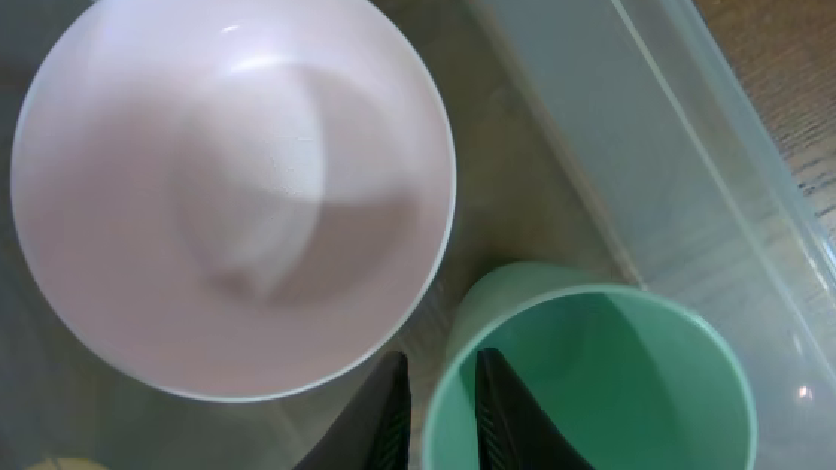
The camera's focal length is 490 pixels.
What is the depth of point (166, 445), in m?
0.206
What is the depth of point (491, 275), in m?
0.197
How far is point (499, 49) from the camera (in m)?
0.202
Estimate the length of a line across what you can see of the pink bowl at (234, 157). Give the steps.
Actual size ≈ 12.4 cm
Edges: (35, 278), (431, 80)
Apparent size = √((431 − 35)² + (278 − 80)²) = 443 px
